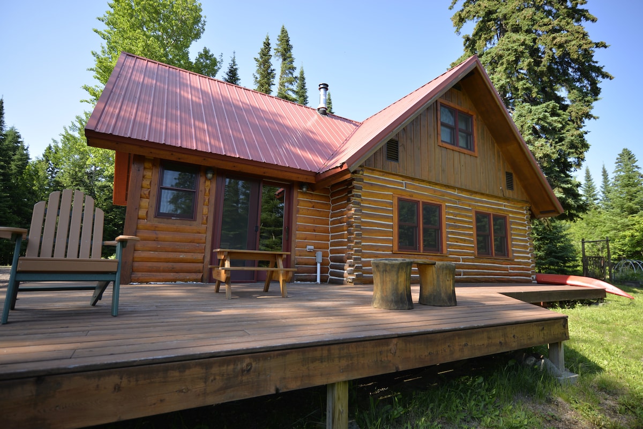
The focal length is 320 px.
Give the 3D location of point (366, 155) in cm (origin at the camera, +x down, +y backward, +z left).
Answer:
(-117, -641, -89)

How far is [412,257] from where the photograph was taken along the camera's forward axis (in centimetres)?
773

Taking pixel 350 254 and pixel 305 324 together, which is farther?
pixel 350 254

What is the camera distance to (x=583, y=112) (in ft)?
44.7

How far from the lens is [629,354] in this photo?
173 inches

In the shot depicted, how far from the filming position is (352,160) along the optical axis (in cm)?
619

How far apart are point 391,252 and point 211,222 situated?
4013 millimetres

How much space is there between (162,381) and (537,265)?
64.5 feet

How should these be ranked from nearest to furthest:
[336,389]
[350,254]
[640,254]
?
[336,389] < [350,254] < [640,254]

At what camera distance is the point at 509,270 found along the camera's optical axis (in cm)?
971

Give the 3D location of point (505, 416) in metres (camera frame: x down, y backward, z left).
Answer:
(1.76, -2.79, -1.59)

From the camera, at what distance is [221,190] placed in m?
6.63

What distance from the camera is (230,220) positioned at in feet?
22.1

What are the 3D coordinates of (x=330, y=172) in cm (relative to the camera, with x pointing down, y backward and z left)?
(-86, -657, -19)

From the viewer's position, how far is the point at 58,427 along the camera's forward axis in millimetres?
1428

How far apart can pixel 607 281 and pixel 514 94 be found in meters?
9.17

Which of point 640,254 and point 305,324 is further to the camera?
point 640,254

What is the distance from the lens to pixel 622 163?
3447cm

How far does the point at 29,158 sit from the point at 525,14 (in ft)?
127

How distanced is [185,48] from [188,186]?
15.2m

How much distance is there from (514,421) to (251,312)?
2.40m

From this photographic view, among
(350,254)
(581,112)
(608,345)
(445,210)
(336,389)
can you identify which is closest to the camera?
(336,389)

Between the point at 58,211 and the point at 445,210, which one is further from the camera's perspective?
the point at 445,210
